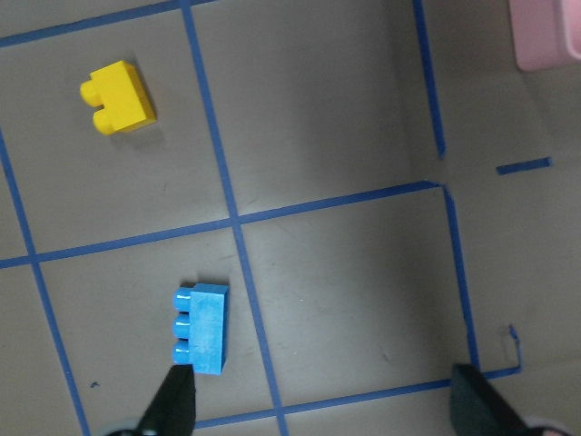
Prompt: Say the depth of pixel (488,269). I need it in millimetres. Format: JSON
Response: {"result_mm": 481}

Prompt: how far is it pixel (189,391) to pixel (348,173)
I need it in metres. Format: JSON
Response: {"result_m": 0.360}

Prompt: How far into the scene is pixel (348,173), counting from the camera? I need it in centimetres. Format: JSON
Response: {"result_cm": 46.8}

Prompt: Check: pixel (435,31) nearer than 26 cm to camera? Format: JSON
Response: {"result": false}

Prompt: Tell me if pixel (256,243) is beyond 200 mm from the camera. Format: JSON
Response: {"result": true}

